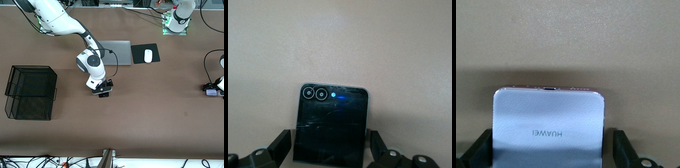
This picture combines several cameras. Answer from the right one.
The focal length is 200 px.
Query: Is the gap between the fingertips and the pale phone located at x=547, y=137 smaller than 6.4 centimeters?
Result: Yes
